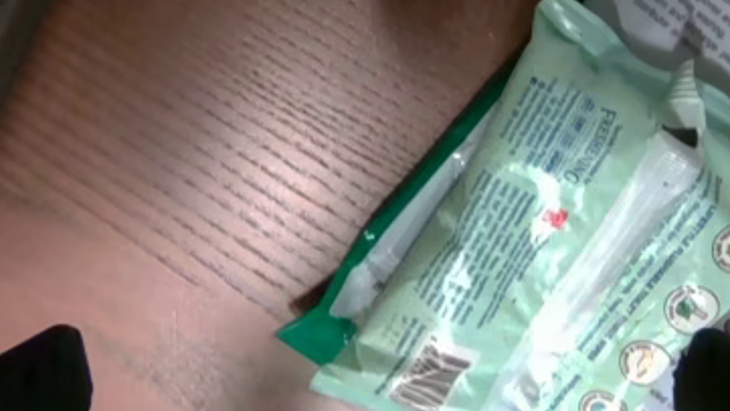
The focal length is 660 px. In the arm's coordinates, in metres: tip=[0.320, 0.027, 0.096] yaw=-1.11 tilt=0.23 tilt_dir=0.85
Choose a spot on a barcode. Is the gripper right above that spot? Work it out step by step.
Barcode: at (423, 387)
Where the gripper would land: (404, 157)
Offset right in the picture ≈ 0.008 m
Offset up in the picture ≈ -0.056 m
Picture right, in the arm's axes = (cos(yaw), sin(yaw)) = (cos(-1.11), sin(-1.11)) = (0.445, -0.896)
Picture up, in the arm's axes = (-sin(yaw), cos(yaw)) = (0.896, 0.445)
Move = offset right × picture right + offset up × picture up = 0.008 × (0.445, -0.896) + (-0.056) × (0.896, 0.445) = (-0.047, -0.032) m
Goal = tip + move = (0.320, 0.027) + (-0.047, -0.032) = (0.273, -0.005) m
Length of the move = √((-0.047)² + (-0.032)²) = 0.057 m
Lined up (within 0.02 m)? 0.057 ≥ 0.02, so no
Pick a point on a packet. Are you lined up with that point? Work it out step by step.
Packet: at (589, 245)
Where the gripper would land: (404, 157)
Offset right in the picture ≈ 0.048 m
Offset up in the picture ≈ -0.011 m
Picture right, in the arm's axes = (cos(yaw), sin(yaw)) = (cos(-1.11), sin(-1.11)) = (0.445, -0.896)
Picture up, in the arm's axes = (-sin(yaw), cos(yaw)) = (0.896, 0.445)
Move = offset right × picture right + offset up × picture up = 0.048 × (0.445, -0.896) + (-0.011) × (0.896, 0.445) = (0.012, -0.048) m
Goal = tip + move = (0.320, 0.027) + (0.012, -0.048) = (0.332, -0.021) m
Length of the move = √(0.012² + (-0.048)²) = 0.049 m
Lined up (within 0.02 m)? 0.049 ≥ 0.02, so no
